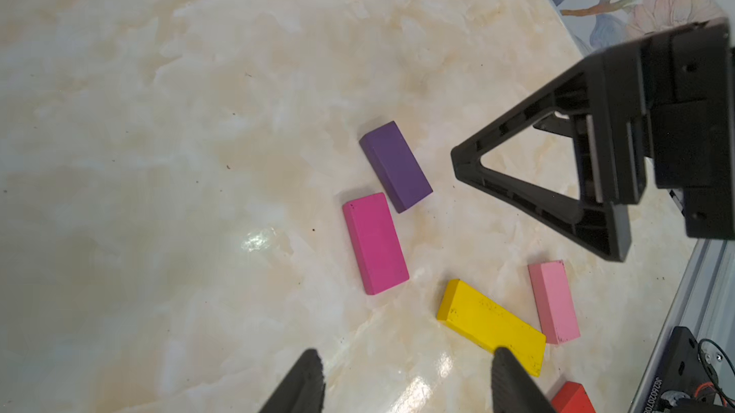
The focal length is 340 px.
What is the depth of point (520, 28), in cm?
39.4
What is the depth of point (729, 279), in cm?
45.2
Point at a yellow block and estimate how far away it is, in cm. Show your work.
Pixel: (469, 313)
Edge pixels: (481, 347), (506, 310)
Apparent size = √((506 - 481)² + (347 - 310)²) = 45 px
Actual size ≈ 3.2 cm
Distance = focal length × actual size / apparent size = 340 × 3.2 / 45 = 24.2 cm
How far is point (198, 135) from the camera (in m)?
0.212
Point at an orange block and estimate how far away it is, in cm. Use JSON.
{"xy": [571, 402], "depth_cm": 26.8}
